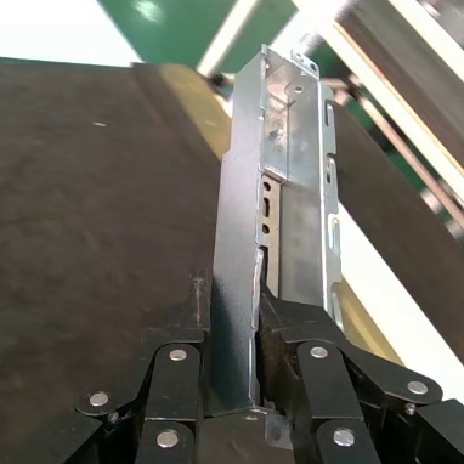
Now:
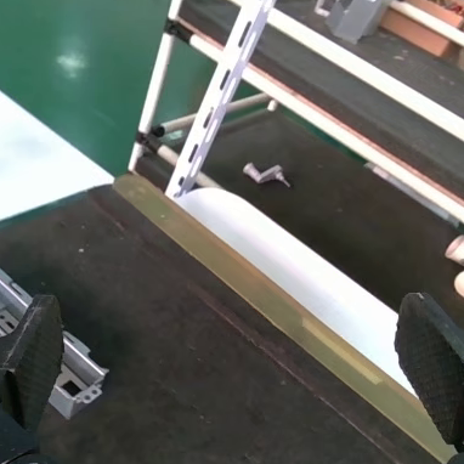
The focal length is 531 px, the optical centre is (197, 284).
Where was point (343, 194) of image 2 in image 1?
[387, 210]
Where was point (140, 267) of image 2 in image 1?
[165, 170]
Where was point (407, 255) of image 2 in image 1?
[434, 292]
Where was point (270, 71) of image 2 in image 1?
[362, 43]
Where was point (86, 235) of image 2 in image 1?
[112, 110]
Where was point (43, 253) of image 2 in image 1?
[49, 108]
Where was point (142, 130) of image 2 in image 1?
[203, 73]
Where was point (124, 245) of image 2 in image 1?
[154, 139]
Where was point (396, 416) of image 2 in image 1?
hidden
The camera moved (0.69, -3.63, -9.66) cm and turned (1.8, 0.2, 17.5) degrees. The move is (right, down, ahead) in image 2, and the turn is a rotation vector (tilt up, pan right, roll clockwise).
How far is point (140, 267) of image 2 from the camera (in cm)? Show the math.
In image 1: (165, 170)
Lens distortion: small
Corrected for the turn = (165, 170) rotated by (-1.8, -0.2, -17.5) degrees = (133, 202)
Shift in y = 202 − 267 = -65 px
Pixels from centre = 202 − 284 = -82 px
Depth = (focal length × move down − pixels from centre × move ahead) / shift = (531 × (-3.63) − (-82) × (-9.66)) / (-65) = (-1927.53 − 792.12) / (-65) = -2719.65 / (-65) = 41.8 cm
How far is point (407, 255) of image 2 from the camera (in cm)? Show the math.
In image 1: (434, 292)
Lens distortion: small
Corrected for the turn = (434, 292) rotated by (-1.8, -0.2, -17.5) degrees = (426, 237)
Shift in x = 426 − 407 = 19 px
Pixels from centre = 426 − 197 = 229 px
Depth = (focal length × move right − pixels from centre × move ahead) / shift = (531 × 0.69 − 229 × (-9.66)) / 19 = (366.39 − (-2212.14)) / 19 = 2578.53 / 19 = 135.7 cm
